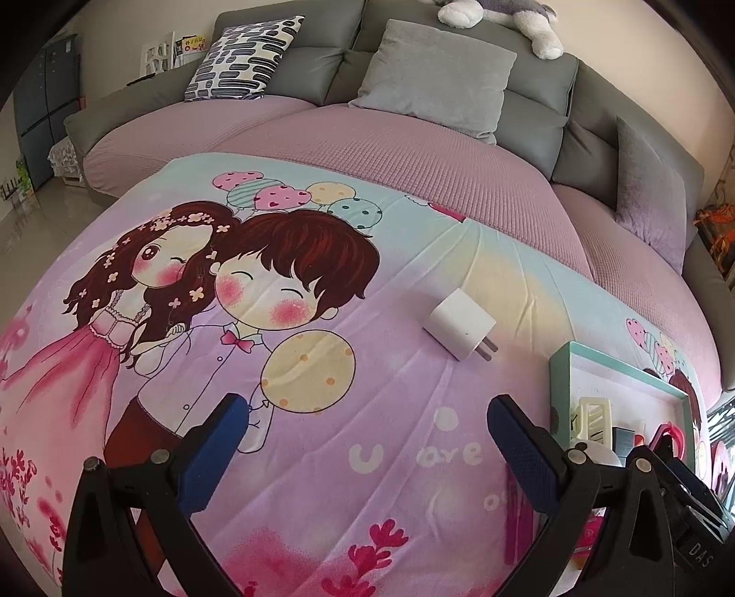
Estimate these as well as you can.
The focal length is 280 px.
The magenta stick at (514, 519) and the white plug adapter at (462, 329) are 147 mm apart.
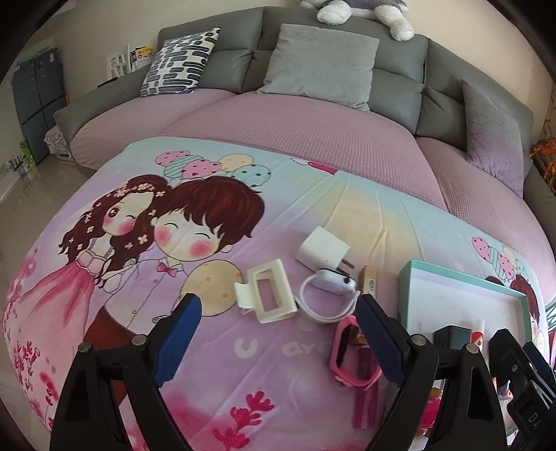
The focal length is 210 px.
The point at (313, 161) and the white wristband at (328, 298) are 276 mm apart.
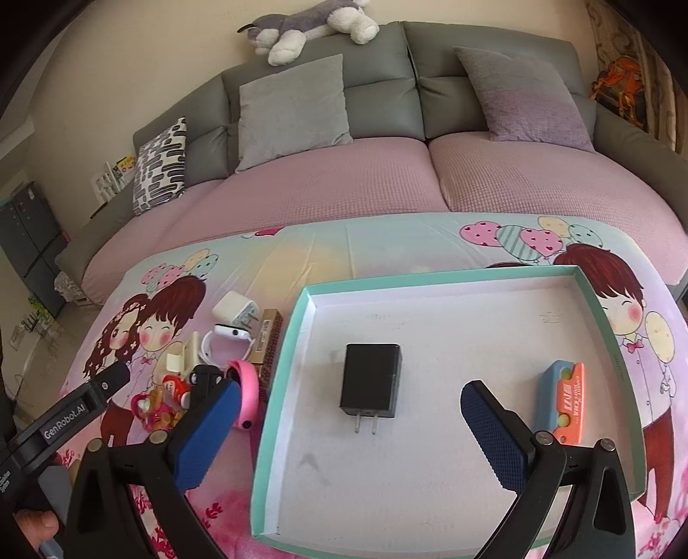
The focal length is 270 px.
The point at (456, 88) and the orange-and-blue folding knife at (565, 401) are 925 mm apart.
